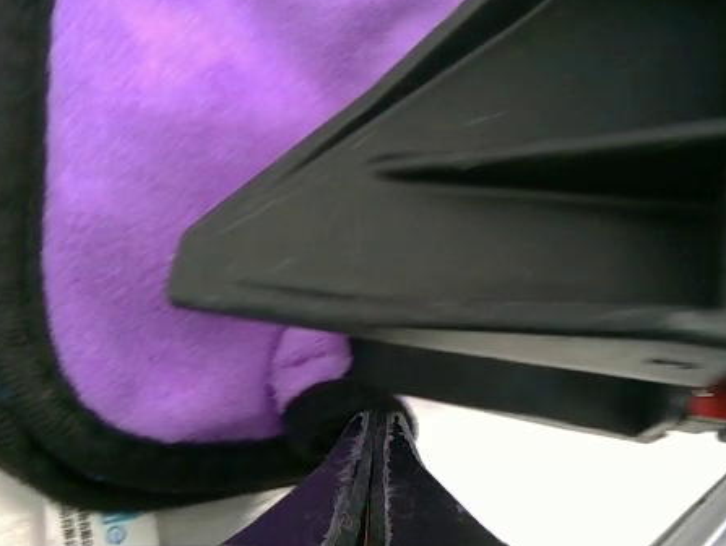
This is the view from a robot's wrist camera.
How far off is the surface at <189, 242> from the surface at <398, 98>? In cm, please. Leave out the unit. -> 3.7
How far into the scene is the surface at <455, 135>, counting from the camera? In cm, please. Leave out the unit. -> 8.6
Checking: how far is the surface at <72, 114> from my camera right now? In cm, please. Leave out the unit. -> 13.5
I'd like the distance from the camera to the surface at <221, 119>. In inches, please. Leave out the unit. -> 6.1
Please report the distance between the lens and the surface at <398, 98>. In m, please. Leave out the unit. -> 0.091
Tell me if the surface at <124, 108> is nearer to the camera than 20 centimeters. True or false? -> True.
